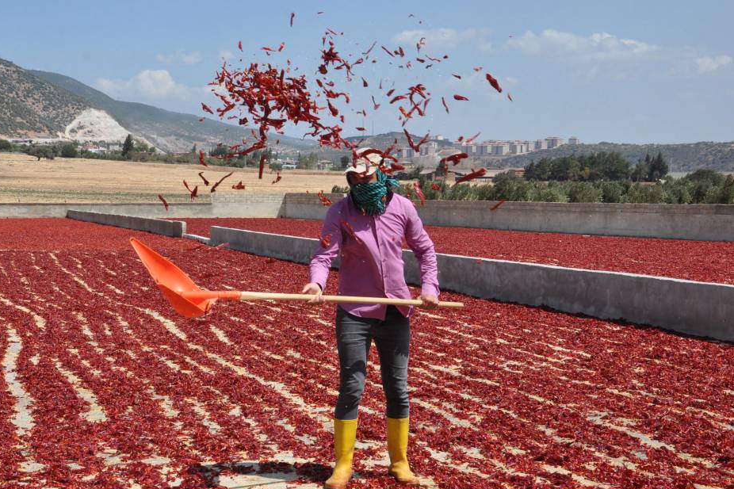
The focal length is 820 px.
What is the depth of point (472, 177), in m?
6.973
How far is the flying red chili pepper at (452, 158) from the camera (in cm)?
683.2
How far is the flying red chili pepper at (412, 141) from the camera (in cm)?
675.4
